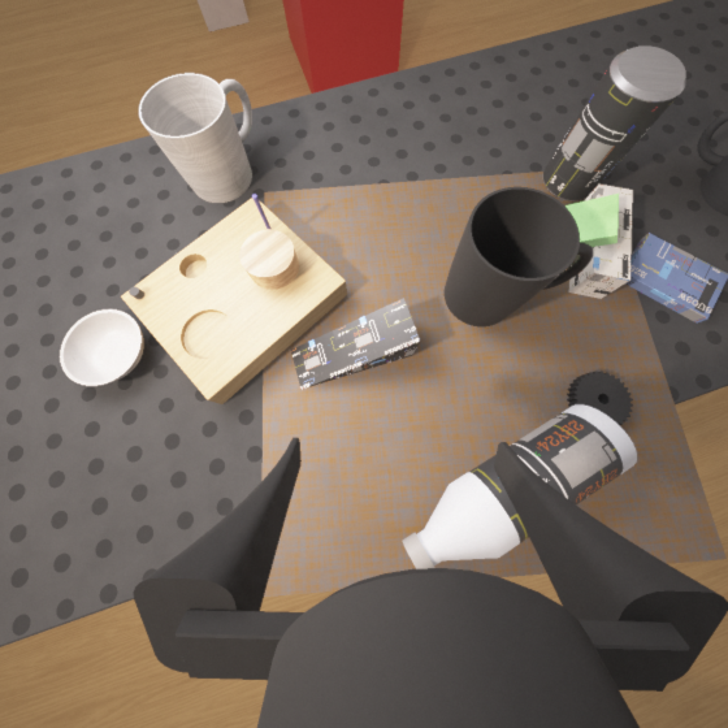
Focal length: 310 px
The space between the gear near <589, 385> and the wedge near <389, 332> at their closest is 16.3 centimeters.
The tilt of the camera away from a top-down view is 15 deg.
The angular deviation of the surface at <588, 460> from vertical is 89 deg.
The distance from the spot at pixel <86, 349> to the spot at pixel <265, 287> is 20.7 centimeters.
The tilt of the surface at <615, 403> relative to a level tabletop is 1 deg.
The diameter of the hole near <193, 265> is 3.0 centimeters.
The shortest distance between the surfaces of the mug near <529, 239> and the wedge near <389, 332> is 5.2 centimeters.
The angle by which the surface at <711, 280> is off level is 0 deg.
